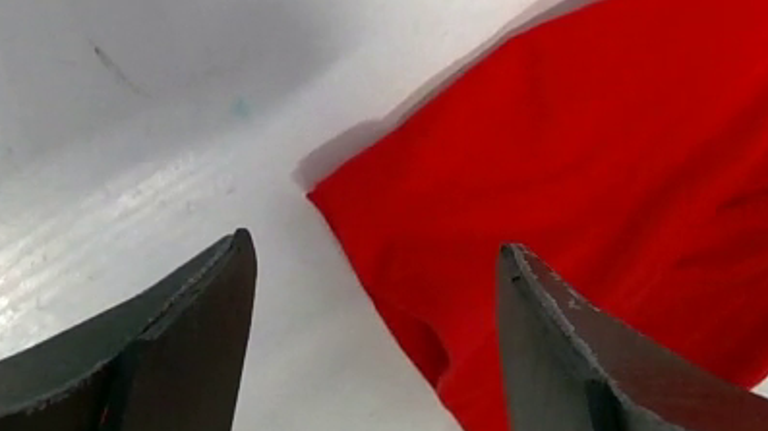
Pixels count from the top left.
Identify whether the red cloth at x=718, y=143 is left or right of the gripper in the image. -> Right.
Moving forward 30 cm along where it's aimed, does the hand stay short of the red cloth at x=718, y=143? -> nope
